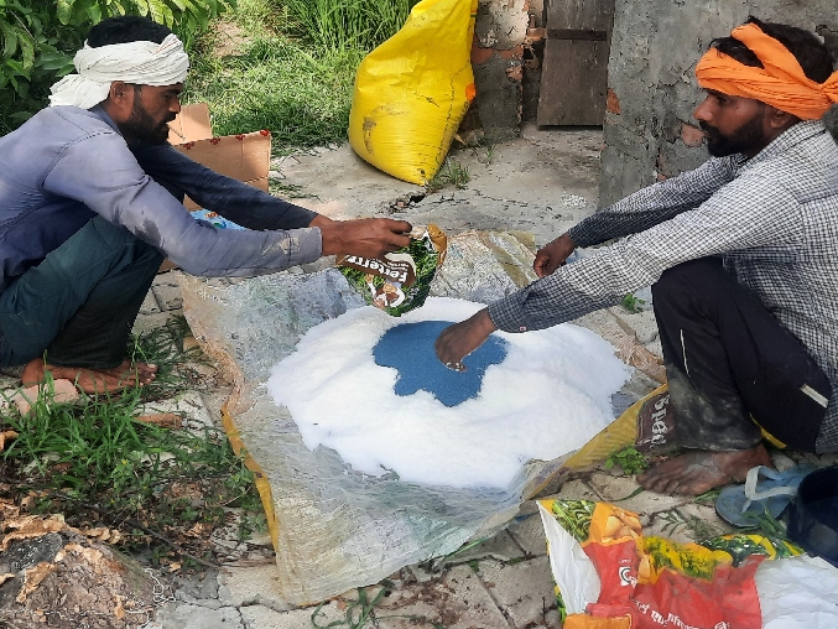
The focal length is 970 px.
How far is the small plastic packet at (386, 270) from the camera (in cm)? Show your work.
Endpoints: (345, 277), (447, 236)
Physical span ~ 29.9 cm
Span in the image = sqrt((447 - 345)**2 + (277 - 236)**2) = 110 px
Distance from the camera = focal length * physical span / span in the image = 970 * 29.9 / 110 = 263.7 cm
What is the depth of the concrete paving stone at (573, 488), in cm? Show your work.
Endpoints: (545, 494), (600, 496)
Physical span ~ 13.9 cm
Span in the image = sqrt((600 - 545)**2 + (496 - 494)**2) = 55 px
Distance from the camera = focal length * physical span / span in the image = 970 * 13.9 / 55 = 245.1 cm
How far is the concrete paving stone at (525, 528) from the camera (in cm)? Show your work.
Endpoints: (531, 503), (544, 554)
Physical span ~ 12.5 cm
Span in the image = sqrt((544 - 531)**2 + (554 - 503)**2) = 53 px
Distance from the camera = focal length * physical span / span in the image = 970 * 12.5 / 53 = 228.8 cm
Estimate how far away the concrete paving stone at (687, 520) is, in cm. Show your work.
Endpoints: (642, 521), (730, 529)
Physical span ~ 20.9 cm
Span in the image = sqrt((730 - 642)**2 + (529 - 521)**2) = 88 px
Distance from the camera = focal length * physical span / span in the image = 970 * 20.9 / 88 = 230.4 cm
